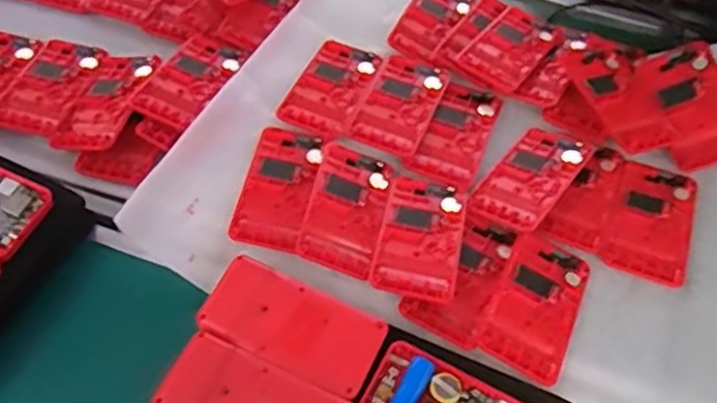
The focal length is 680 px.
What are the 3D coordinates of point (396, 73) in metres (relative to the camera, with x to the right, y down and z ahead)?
(0.034, -0.118, 0.635)

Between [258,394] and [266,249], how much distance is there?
118 mm

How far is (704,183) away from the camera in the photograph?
23.11 inches

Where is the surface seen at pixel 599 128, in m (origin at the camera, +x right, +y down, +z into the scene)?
(0.210, -0.063, 0.612)

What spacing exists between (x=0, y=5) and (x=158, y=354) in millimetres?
403

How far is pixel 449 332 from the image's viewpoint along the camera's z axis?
1.572 feet

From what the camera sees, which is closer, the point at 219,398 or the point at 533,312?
the point at 219,398

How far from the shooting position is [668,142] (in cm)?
60.6

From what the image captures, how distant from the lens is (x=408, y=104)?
2.007ft

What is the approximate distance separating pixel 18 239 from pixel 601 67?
516 millimetres

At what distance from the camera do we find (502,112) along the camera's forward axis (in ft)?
2.059

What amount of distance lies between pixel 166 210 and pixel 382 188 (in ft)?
0.567

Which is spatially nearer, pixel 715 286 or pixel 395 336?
pixel 395 336

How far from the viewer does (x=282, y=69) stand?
0.626m

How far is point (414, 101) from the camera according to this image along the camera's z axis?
2.016ft

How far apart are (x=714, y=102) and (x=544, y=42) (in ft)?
0.517

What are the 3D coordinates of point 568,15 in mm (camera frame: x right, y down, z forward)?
(219, -193, 736)

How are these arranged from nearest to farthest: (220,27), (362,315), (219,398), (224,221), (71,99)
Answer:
(219,398) < (362,315) < (224,221) < (71,99) < (220,27)

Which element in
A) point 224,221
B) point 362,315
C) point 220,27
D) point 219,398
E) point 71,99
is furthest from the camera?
point 220,27

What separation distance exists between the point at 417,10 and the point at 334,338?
1.216 ft

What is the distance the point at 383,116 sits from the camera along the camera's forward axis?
599mm

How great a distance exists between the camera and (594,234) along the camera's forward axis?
1.797 feet

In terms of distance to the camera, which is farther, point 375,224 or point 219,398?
point 375,224
